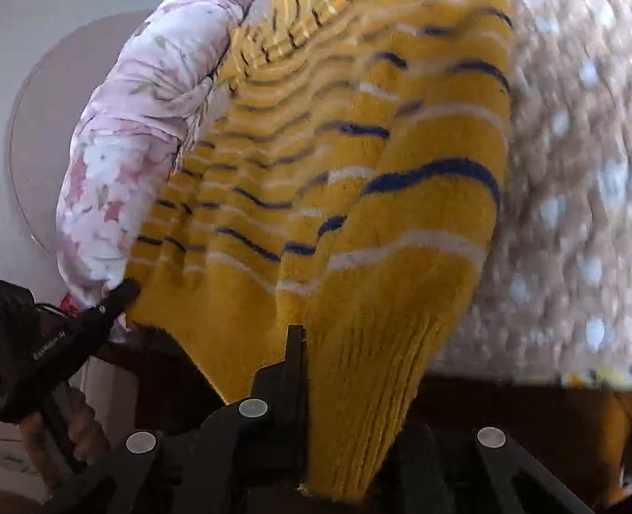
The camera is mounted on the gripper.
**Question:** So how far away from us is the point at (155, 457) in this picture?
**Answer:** around 6.1 centimetres

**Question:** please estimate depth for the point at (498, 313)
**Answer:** around 11.5 centimetres

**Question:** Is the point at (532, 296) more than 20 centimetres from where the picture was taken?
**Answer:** no

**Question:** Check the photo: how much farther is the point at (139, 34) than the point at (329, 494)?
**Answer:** around 59.5 centimetres

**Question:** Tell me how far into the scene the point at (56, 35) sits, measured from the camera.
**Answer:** around 110.0 centimetres

